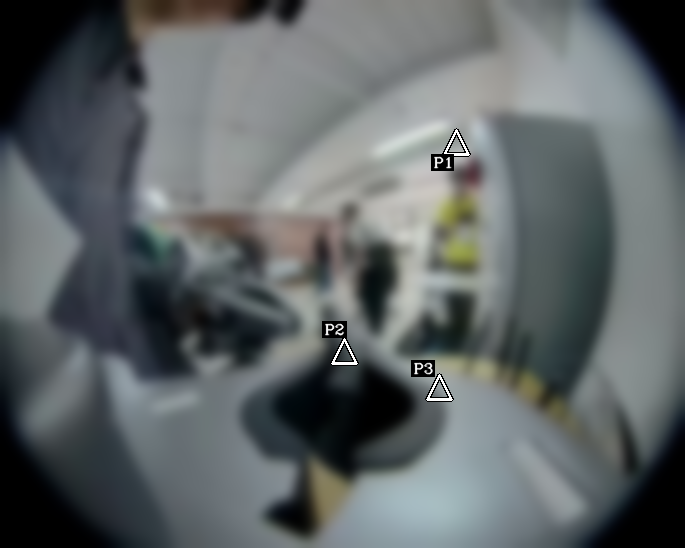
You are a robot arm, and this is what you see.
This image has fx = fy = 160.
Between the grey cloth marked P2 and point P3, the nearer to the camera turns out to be point P3.
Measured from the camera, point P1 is 1819 mm away.
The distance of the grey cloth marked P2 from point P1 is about 3197 mm.
